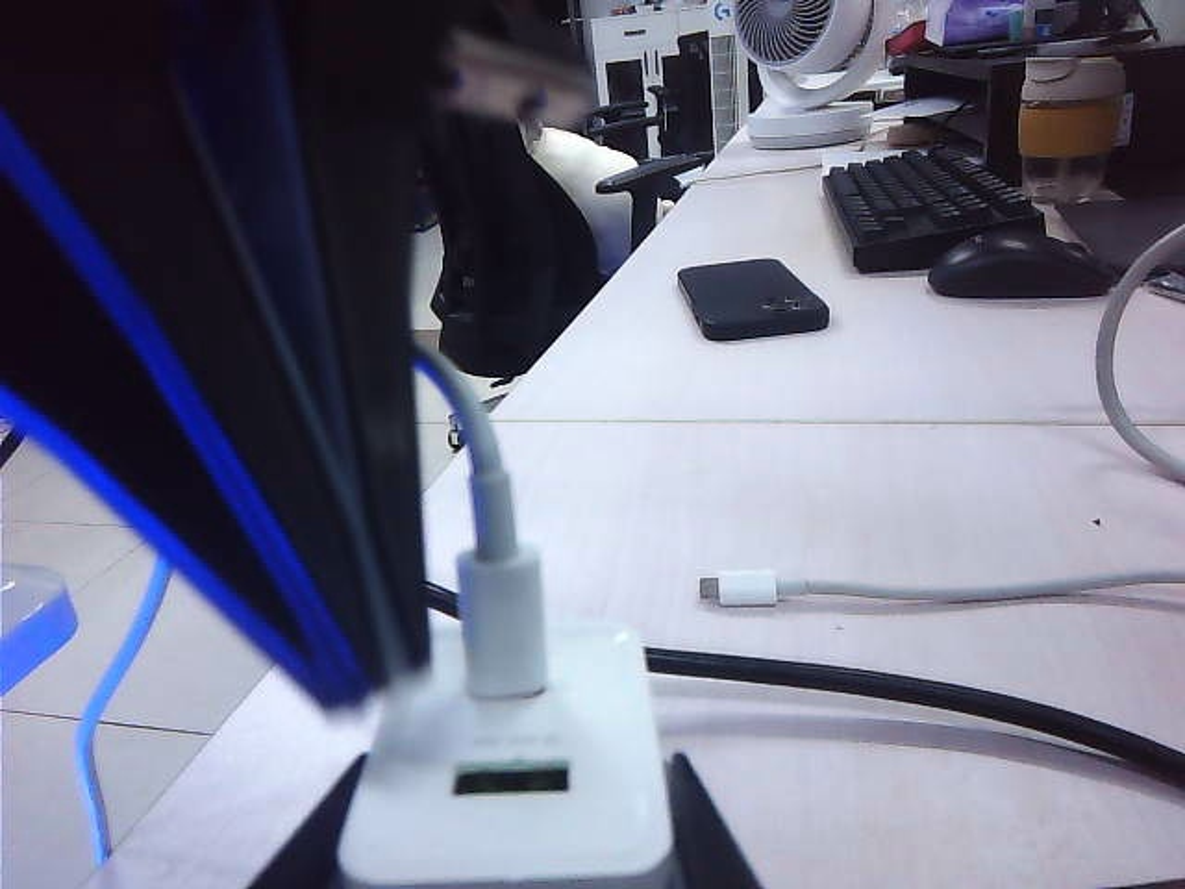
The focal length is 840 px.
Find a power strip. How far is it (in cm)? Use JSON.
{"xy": [537, 791], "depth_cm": 8.7}
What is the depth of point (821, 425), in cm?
41.6
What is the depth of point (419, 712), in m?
0.098
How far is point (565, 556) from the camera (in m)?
0.332
